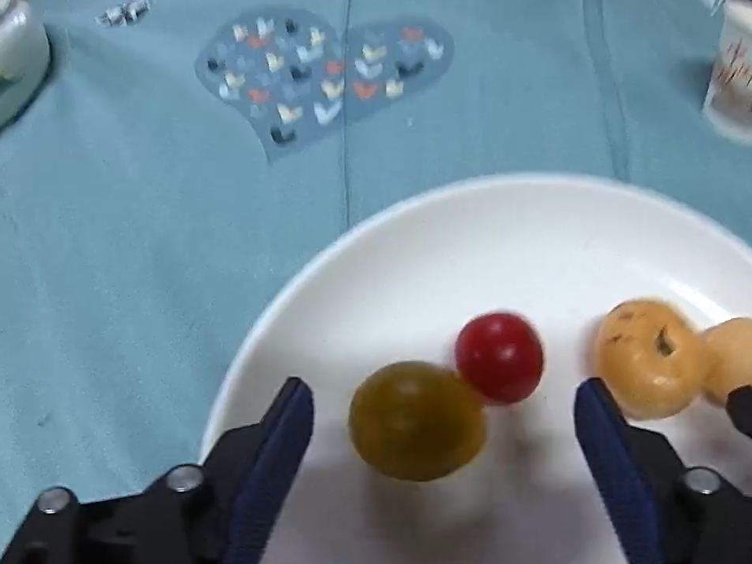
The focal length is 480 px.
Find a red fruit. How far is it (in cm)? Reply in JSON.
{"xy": [499, 358], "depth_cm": 15.3}
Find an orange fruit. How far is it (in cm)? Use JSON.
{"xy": [651, 358], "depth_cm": 15.3}
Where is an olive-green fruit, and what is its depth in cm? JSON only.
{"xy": [416, 421], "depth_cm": 12.6}
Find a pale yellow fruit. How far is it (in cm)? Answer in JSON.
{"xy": [749, 360], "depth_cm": 15.7}
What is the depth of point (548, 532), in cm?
14.5
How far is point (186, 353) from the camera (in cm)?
16.9
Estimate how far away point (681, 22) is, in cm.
36.1
